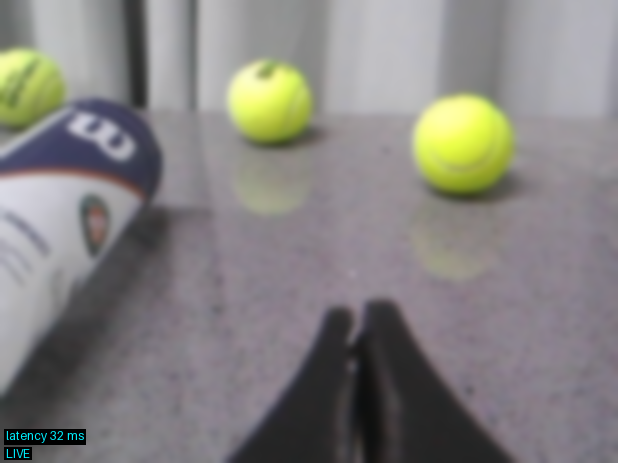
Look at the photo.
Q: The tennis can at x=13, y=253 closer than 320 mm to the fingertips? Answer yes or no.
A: yes
